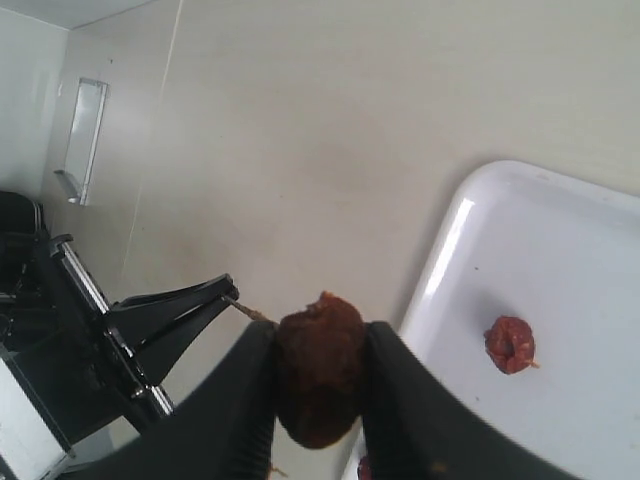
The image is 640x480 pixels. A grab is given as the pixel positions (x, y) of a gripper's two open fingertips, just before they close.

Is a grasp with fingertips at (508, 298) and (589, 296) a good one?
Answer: No

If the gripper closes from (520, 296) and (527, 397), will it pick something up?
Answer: Yes

